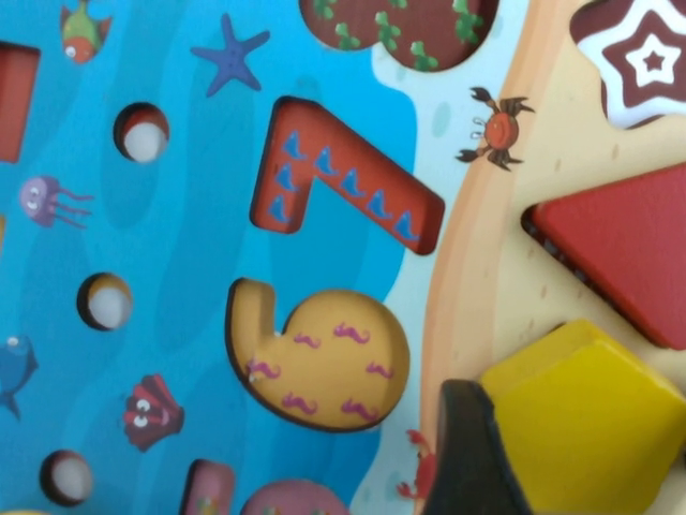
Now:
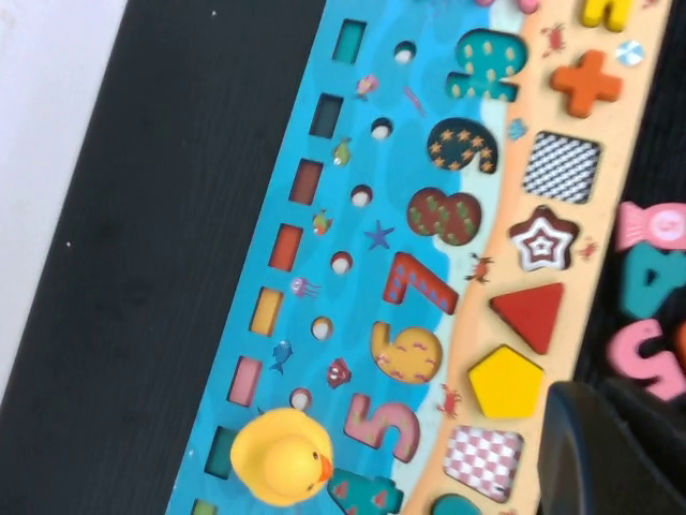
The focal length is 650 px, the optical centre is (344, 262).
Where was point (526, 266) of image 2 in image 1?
[619, 116]
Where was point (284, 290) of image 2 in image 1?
[6, 209]
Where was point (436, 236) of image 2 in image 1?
[380, 50]
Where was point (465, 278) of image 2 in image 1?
[460, 156]
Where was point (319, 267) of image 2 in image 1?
[88, 148]
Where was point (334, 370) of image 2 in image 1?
[142, 406]
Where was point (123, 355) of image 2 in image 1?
out of view
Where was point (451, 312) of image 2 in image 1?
[426, 247]
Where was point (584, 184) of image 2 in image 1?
out of view
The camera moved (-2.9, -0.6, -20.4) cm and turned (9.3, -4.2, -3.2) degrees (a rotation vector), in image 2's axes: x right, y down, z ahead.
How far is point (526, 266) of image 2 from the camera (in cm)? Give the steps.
Same point in image 1: (619, 116)
Lens distortion: small
Corrected for the turn = (619, 116) rotated by (-9.3, 4.2, 3.2) degrees = (675, 238)
Parallax in x = 675 - 526 = 149 px
Pixels from centre = 675 - 344 = 331 px
Depth = (focal length · move right - pixels from centre · move ahead) / parallax = (650 · (-2.9) - 331 · (-20.4)) / 149 = (-1885 - (-6752.4)) / 149 = 4867.4 / 149 = 32.7 cm
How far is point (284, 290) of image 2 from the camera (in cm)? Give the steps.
Same point in image 1: (6, 209)
Lens distortion: small
Corrected for the turn = (6, 209) rotated by (-9.3, 4.2, 3.2) degrees = (66, 298)
Parallax in x = 66 - 284 = -218 px
Pixels from centre = 66 - 344 = -278 px
Depth = (focal length · move right - pixels from centre · move ahead) / parallax = (650 · (-2.9) - (-278) · (-20.4)) / (-218) = (-1885 - 5671.2) / (-218) = -7556.2 / (-218) = 34.7 cm
